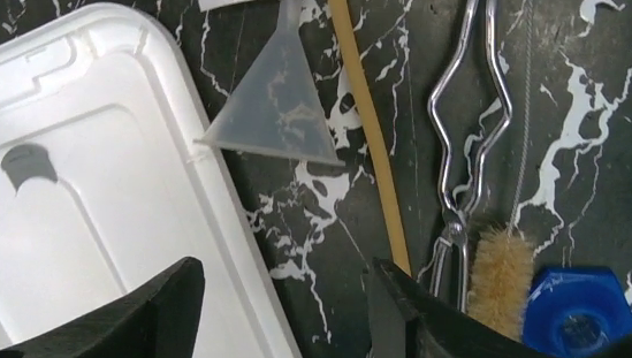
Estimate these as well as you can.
the surface at (253, 23) distance to camera - 23 cm.
range the surface at (253, 23) to the surface at (512, 234) - 15 cm.
camera depth of the surface at (390, 349) - 10 cm.
the surface at (448, 21) depth from viewpoint - 22 cm.
the surface at (584, 332) depth - 23 cm.
direct distance the surface at (448, 21)–the surface at (584, 332) - 16 cm.
measured distance the surface at (22, 145) to the surface at (390, 349) - 24 cm.
the surface at (512, 234) z-depth - 24 cm.
